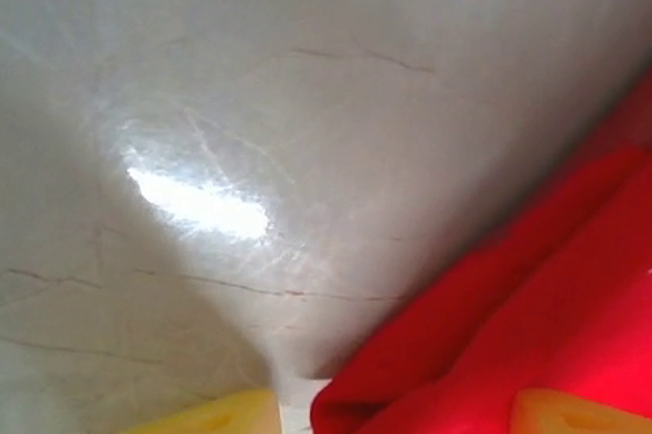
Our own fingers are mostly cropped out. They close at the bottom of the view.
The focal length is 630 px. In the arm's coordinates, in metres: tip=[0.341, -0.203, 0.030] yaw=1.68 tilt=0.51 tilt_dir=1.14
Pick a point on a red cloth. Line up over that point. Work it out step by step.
Red cloth: pixel (595, 298)
Where the gripper would land: (395, 421)
Gap right in the image ≈ 0.030 m
Gap up in the image ≈ 0.017 m
Image right, in the arm's axes = (cos(yaw), sin(yaw)) = (cos(1.68), sin(1.68)) = (-0.109, 0.994)
Image up, in the arm's axes = (-sin(yaw), cos(yaw)) = (-0.994, -0.109)
Move = gap right * image right + gap up * image up = 0.030 * (-0.109, 0.994) + 0.017 * (-0.994, -0.109) = (-0.020, 0.028) m
Target = tip + move = (0.341, -0.203) + (-0.020, 0.028) = (0.321, -0.175) m
Length of the move = sqrt((-0.020)^2 + 0.028^2) = 0.034 m
Lined up to begin with (within 0.02 m)? 0.034 >= 0.02, so no
